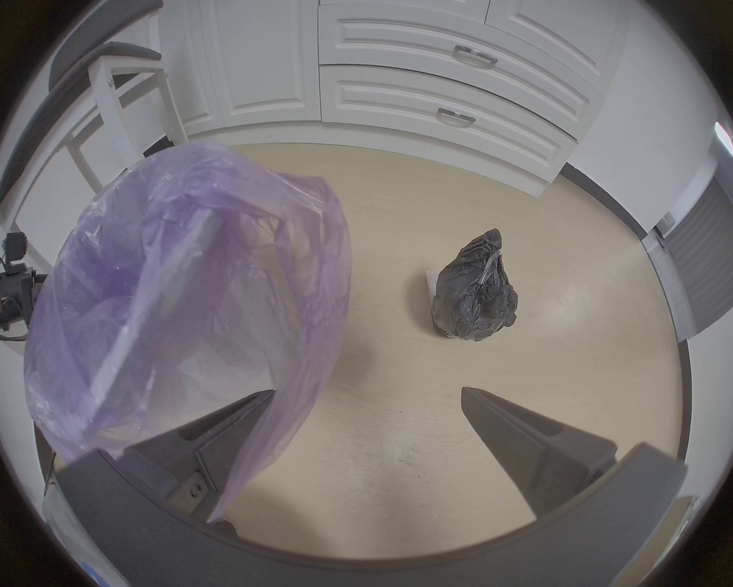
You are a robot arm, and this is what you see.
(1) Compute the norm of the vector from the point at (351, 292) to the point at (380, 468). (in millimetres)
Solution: 258 millimetres.
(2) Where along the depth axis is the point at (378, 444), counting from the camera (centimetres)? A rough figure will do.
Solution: 22 centimetres.
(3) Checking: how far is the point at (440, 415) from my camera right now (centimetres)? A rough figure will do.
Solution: 24 centimetres.
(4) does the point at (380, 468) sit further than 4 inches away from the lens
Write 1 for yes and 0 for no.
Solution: 1
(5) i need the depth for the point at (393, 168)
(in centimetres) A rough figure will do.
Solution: 52 centimetres.
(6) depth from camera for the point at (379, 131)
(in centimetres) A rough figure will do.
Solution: 51 centimetres.
